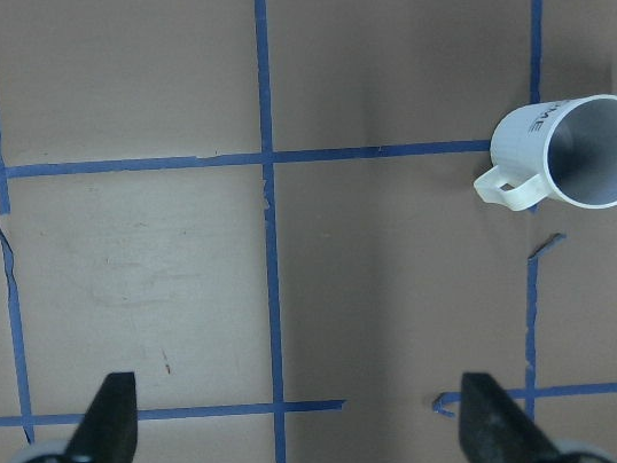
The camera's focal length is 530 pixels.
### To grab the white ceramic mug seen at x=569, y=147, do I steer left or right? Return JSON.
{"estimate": "right"}

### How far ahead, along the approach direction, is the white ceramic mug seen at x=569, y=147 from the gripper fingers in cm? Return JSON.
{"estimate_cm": 32.3}

